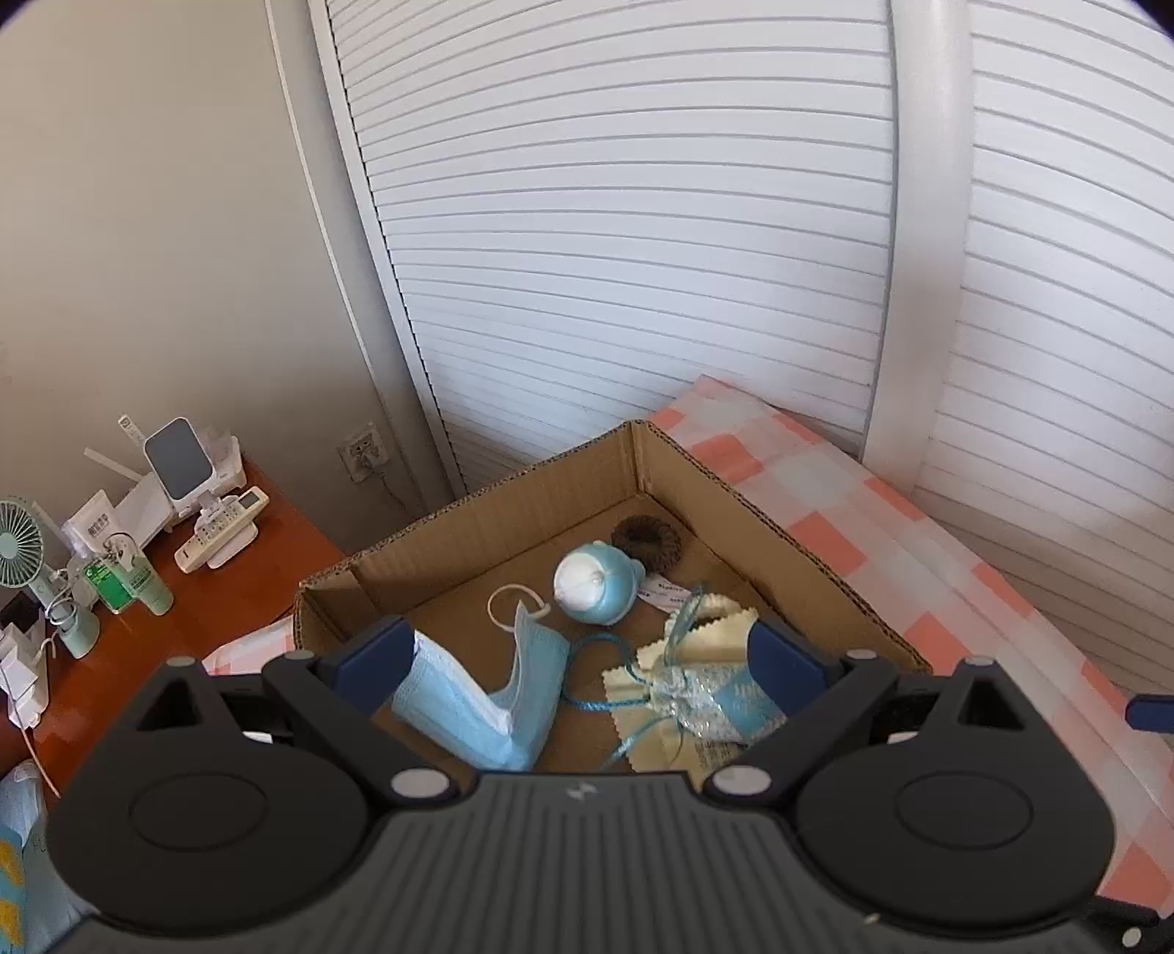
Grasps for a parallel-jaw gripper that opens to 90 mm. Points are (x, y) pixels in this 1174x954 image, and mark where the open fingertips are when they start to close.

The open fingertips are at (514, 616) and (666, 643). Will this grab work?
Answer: No

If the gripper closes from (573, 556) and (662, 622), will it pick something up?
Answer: Yes

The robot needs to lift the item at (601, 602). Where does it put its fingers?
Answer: [[530, 582], [676, 606]]

